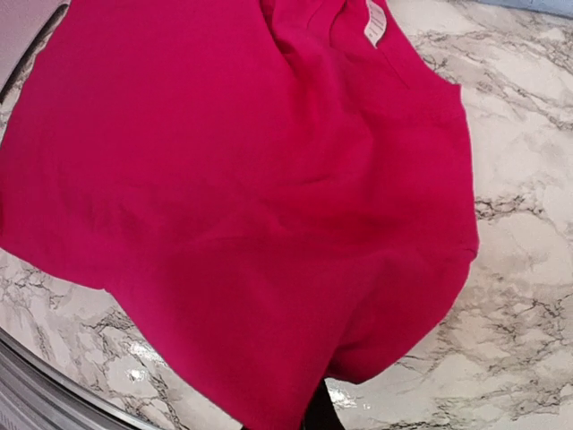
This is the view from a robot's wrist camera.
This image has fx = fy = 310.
How big is the depth gap between pixel [21, 255] and pixel [451, 260], in cm? Number only.
Answer: 11.1
what depth is pixel [498, 237] at
Answer in cm. Number only.
Answer: 17.7
How far away does pixel [224, 158] sit from the point where this was shot, in cm? Number only.
Answer: 22.7
Which one is more distant from the lens: pixel [85, 98] or pixel [249, 65]?
Answer: pixel [85, 98]
Tell me how far into the scene pixel [348, 165] sits, measured from the camera. Answer in cm. Number only.
Answer: 19.5
